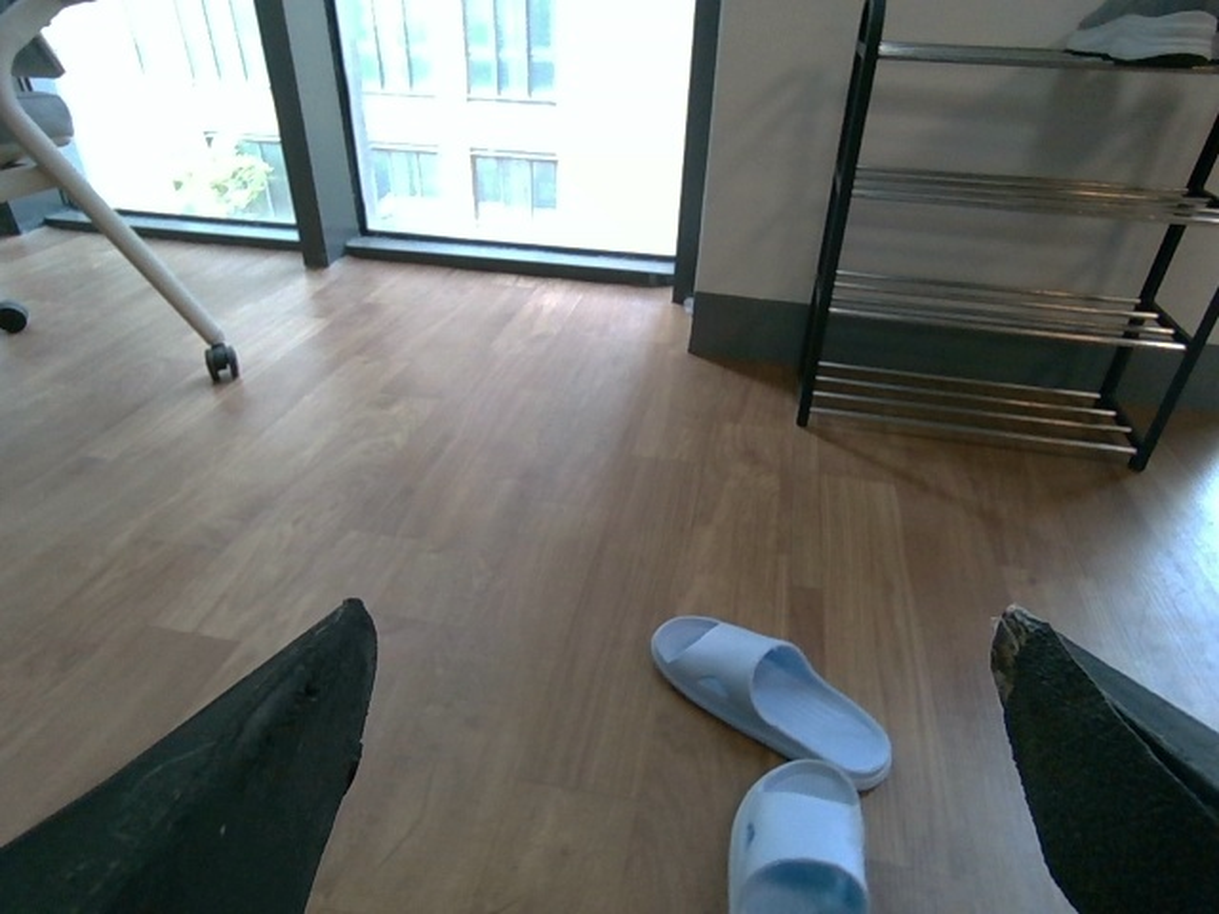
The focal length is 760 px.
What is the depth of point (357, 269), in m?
1.821
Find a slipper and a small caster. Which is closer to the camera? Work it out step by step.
Slipper: pixel (747, 676), depth ≈ 67.6 cm
Small caster: pixel (221, 357), depth ≈ 129.6 cm
Compare the depths: 67.6 < 129.6
Closer to the camera: slipper
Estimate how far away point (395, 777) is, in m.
0.642
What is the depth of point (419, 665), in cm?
74.5
